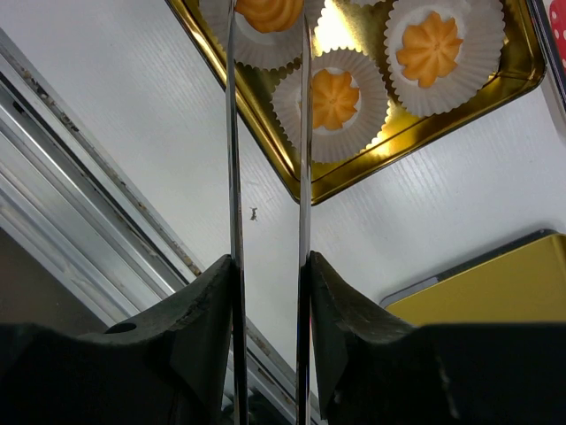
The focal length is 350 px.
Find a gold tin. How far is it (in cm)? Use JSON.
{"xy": [355, 24], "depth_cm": 22.0}
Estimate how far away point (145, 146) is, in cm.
28.3
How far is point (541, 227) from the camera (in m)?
0.297
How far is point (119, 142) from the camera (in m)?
0.283
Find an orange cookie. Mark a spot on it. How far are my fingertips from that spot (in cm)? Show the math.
Where the fingertips would meet: at (272, 260), depth: about 14.9 cm
Orange cookie: at (429, 52), depth: about 22.8 cm
Forward = object depth - fingertip depth = 22.8 - 14.9 = 7.9 cm
Right of the fingertips: about 10.1 cm
Down from the fingertips: about -12.6 cm
Straight-line distance = sqrt(forward^2 + right^2 + down^2) = sqrt(7.9^2 + 10.1^2 + (-12.6)^2) = 18.0 cm
